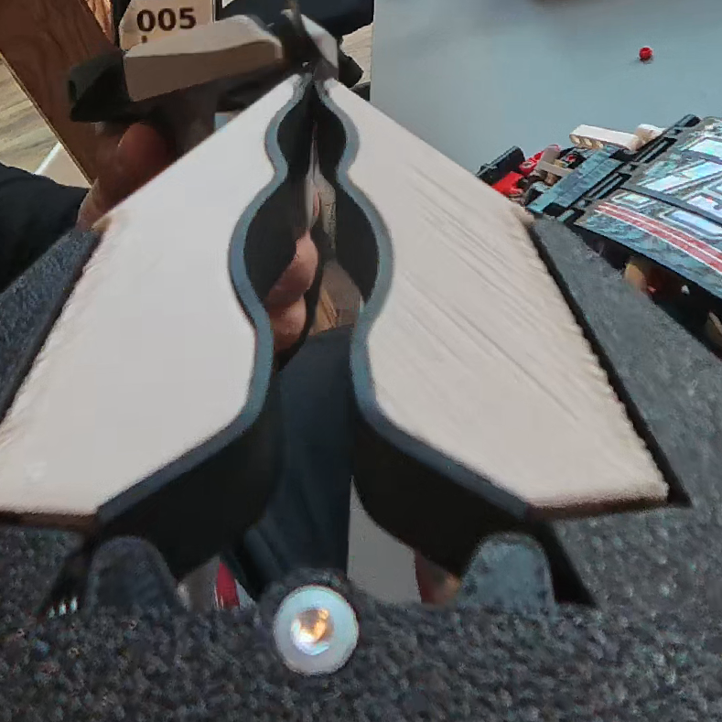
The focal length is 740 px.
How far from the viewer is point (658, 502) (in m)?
0.072

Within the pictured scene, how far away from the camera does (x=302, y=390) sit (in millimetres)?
345

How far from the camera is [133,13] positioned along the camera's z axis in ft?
0.868

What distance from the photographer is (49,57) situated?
0.913 meters

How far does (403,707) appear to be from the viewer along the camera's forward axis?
0.184 ft

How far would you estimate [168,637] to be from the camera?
0.190 feet

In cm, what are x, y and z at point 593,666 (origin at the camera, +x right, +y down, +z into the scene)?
(1.5, 1.9, 5.8)

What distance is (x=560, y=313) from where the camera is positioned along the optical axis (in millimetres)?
86

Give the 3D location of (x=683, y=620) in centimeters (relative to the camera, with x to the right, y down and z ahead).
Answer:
(2.4, 1.8, 6.5)

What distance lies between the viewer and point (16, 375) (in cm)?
7.6

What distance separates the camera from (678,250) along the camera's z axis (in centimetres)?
23.7
